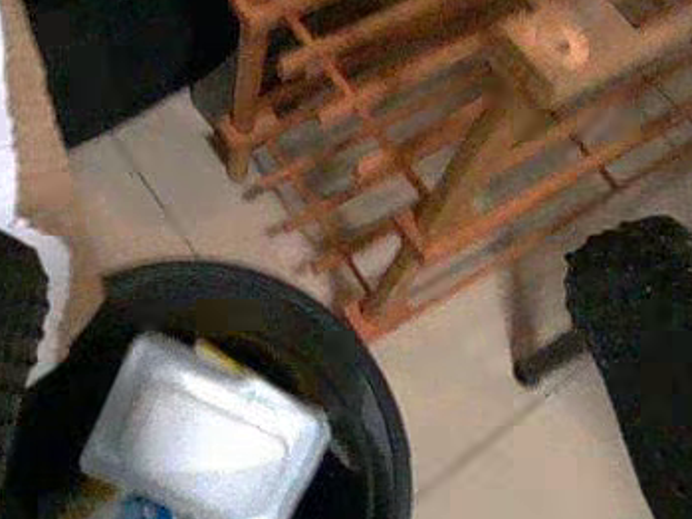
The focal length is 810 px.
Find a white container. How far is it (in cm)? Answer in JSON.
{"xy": [195, 436], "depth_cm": 54.2}
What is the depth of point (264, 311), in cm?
55.5
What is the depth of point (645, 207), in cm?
77.3
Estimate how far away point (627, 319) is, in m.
0.091
